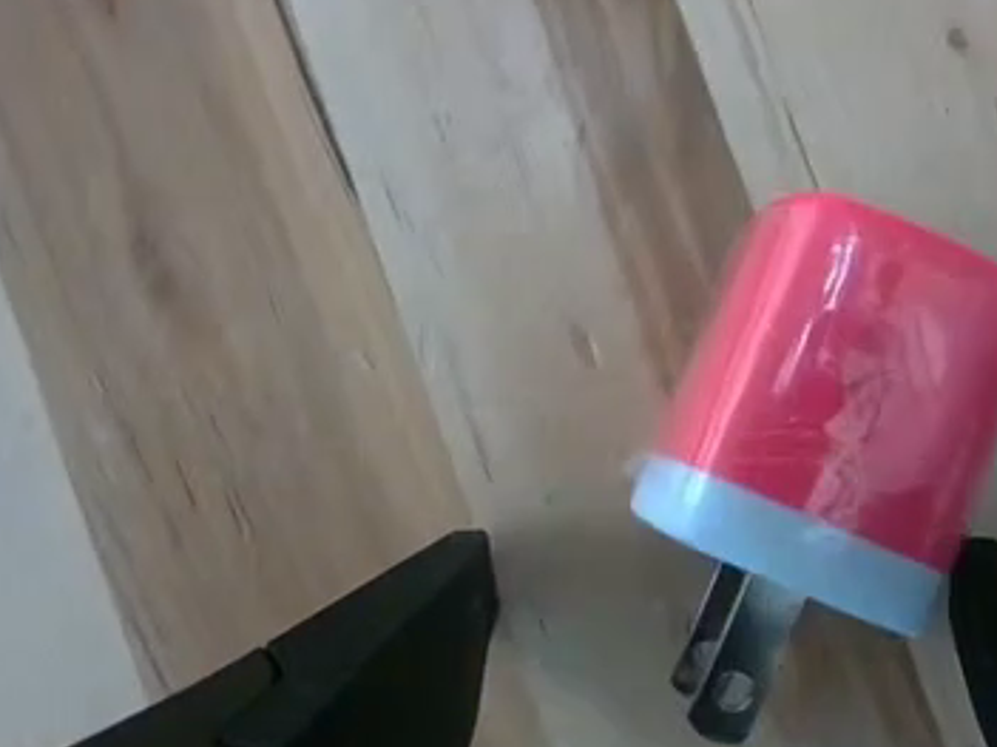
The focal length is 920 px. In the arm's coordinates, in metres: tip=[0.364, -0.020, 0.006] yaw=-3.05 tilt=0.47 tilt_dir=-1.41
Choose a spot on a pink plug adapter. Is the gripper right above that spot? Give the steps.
Pink plug adapter: pixel (839, 427)
Where the gripper would land: (720, 594)
Offset right in the picture ≈ 0.007 m
Offset up in the picture ≈ 0.015 m
Picture right, in the arm's axes = (cos(yaw), sin(yaw)) = (cos(-3.05), sin(-3.05)) = (-0.996, -0.091)
Picture up, in the arm's axes = (-sin(yaw), cos(yaw)) = (0.091, -0.996)
Move = offset right * picture right + offset up * picture up = 0.007 * (-0.996, -0.091) + 0.015 * (0.091, -0.996) = (-0.006, -0.016) m
Goal = tip + move = (0.364, -0.020) + (-0.006, -0.016) = (0.358, -0.036) m
Distance to move = sqrt((-0.006)^2 + (-0.016)^2) = 0.017 m
Lined up (within 0.02 m)? 0.017 < 0.02, so yes
